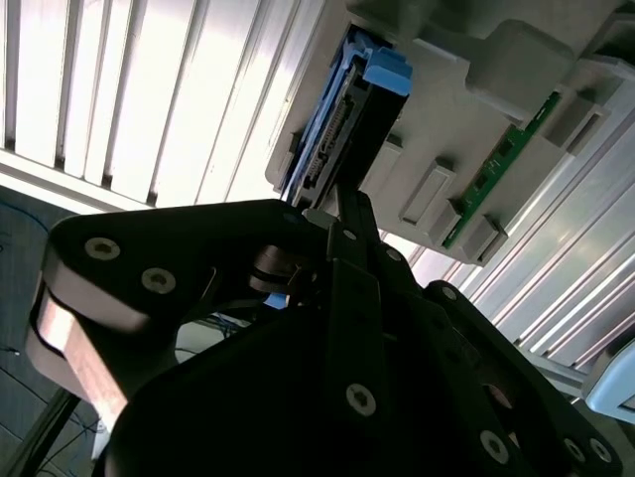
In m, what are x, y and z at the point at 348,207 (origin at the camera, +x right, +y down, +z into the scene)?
(0.012, -0.011, 0.149)

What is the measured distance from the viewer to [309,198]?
0.165 metres

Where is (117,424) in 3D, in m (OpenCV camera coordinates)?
(-0.029, 0.027, 0.056)

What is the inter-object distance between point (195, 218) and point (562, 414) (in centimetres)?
9.8

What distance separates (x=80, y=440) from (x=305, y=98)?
2.382 metres

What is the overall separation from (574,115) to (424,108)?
4.10 inches

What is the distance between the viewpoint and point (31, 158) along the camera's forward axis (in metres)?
0.328

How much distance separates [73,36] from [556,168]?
378 millimetres

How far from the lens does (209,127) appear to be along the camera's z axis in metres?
0.309

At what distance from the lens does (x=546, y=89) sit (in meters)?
0.148

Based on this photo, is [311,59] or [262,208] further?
[311,59]

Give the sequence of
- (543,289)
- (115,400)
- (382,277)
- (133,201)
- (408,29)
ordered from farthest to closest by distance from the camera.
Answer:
(543,289)
(133,201)
(408,29)
(382,277)
(115,400)

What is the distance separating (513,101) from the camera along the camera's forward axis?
0.151 metres

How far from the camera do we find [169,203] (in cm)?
34.7

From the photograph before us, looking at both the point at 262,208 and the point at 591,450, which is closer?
the point at 591,450

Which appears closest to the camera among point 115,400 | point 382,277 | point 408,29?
point 115,400

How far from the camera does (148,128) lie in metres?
0.311

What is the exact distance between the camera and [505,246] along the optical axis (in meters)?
0.355

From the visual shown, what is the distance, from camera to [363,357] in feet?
0.243

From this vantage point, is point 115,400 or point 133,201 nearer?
point 115,400

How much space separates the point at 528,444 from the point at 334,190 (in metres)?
0.107

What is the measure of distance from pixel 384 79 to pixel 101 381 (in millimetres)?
117

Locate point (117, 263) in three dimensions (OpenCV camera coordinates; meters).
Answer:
(-0.039, 0.005, 0.077)
